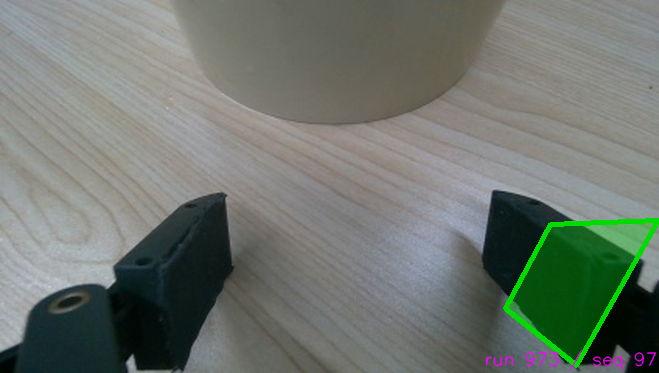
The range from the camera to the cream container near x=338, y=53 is 98 millimetres.
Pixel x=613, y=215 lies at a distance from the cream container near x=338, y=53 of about 103 millimetres.
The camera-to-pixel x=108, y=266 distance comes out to 101 millimetres.
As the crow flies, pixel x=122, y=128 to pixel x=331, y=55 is 85 millimetres.
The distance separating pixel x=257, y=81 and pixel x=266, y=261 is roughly 60 millimetres.
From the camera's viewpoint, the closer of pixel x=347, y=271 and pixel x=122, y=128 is pixel x=347, y=271.
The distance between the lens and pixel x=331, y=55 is 99 millimetres.
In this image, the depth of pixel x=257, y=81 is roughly 115 millimetres.
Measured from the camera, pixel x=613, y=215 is 109 millimetres away.
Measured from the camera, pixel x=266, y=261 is 102 millimetres away.
